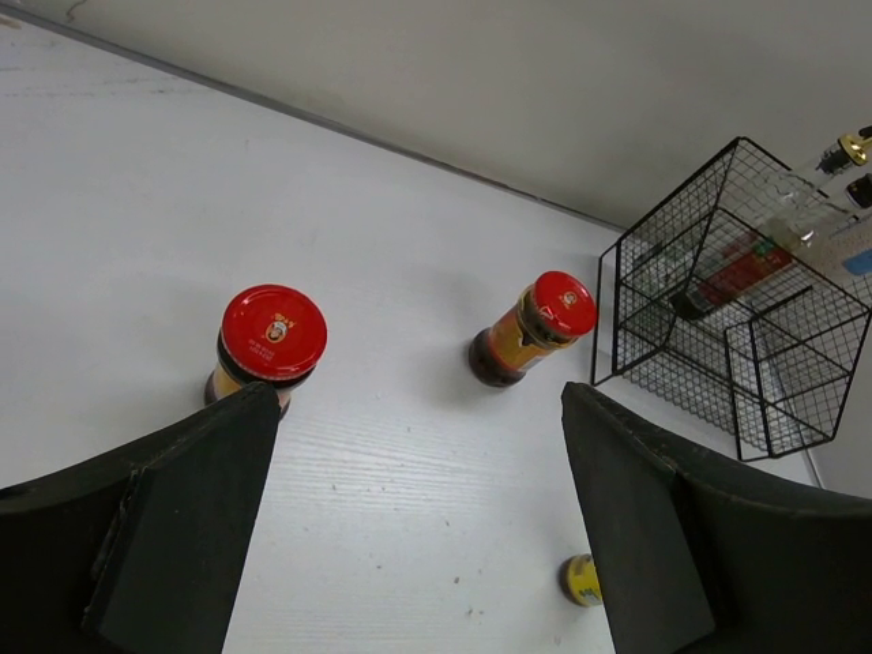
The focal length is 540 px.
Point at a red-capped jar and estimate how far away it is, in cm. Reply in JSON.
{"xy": [274, 327], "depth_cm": 33.4}
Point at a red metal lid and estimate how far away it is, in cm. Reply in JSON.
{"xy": [564, 303], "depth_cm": 46.7}
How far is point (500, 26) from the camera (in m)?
0.560
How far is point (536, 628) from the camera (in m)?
0.460
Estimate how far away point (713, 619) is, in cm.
7.2
